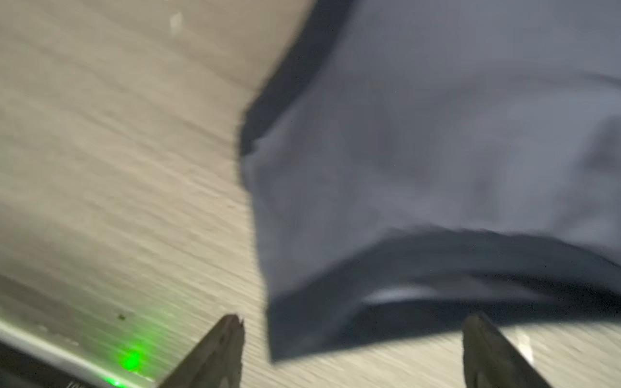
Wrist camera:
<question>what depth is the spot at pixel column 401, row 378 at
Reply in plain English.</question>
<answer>From where the picture was taken, the spot at pixel column 401, row 378 is about 16.7 centimeters away.</answer>
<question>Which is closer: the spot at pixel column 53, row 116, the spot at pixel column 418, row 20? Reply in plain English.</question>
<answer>Checking the spot at pixel column 53, row 116 against the spot at pixel column 418, row 20, the one with less depth is the spot at pixel column 418, row 20.</answer>
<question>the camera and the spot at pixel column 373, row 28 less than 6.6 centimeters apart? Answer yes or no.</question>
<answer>No.</answer>
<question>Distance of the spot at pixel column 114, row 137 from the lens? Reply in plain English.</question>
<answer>Seen from the camera, the spot at pixel column 114, row 137 lies at a depth of 14.7 centimeters.</answer>
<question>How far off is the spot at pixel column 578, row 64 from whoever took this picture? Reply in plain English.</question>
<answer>The spot at pixel column 578, row 64 lies at roughly 10.7 centimeters from the camera.</answer>
